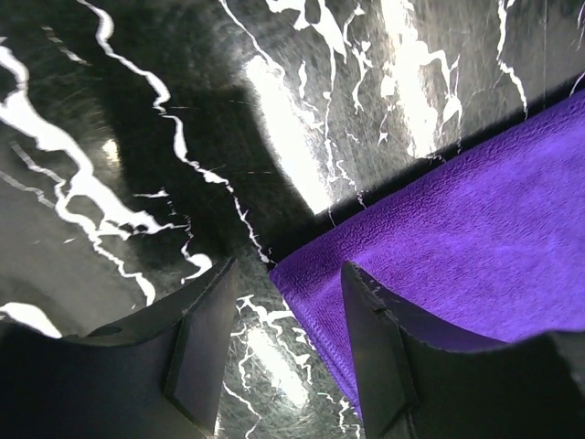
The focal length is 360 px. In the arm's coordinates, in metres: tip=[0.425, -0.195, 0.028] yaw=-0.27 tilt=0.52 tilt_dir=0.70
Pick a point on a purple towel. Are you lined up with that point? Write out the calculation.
Purple towel: pixel (480, 242)
Spot straight below the gripper: (279, 252)
Gap right in the image ≈ 0.107 m
Gap up in the image ≈ -0.007 m (as if seen from straight overhead; perspective puts the point's pixel above the landing spot)
Image right, in the arm's axes = (cos(yaw), sin(yaw)) = (cos(-0.27), sin(-0.27)) = (0.964, -0.267)
Image up, in the arm's axes = (-sin(yaw), cos(yaw)) = (0.267, 0.964)
Move = gap right · image right + gap up · image up = 0.107 · (0.964, -0.267) + (-0.007) · (0.267, 0.964) = (0.101, -0.035) m
Target = tip + move = (0.425, -0.195) + (0.101, -0.035) = (0.526, -0.230) m
Length of the move = √(0.101² + (-0.035)²) = 0.107 m
Lined up (within 0.02 m)? 0.107 ≥ 0.02, so no
